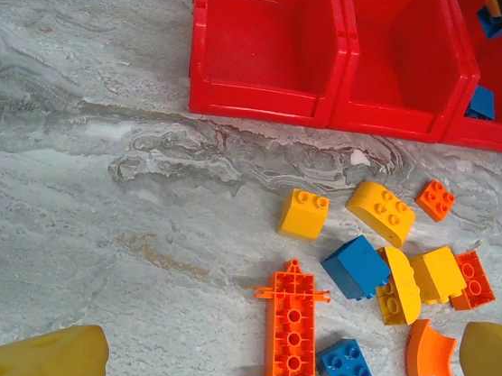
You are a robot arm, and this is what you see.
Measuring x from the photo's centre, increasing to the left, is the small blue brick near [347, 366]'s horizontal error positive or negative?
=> negative
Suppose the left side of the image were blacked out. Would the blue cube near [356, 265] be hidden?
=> no
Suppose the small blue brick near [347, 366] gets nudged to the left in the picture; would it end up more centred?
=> yes
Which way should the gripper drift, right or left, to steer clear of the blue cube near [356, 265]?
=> left
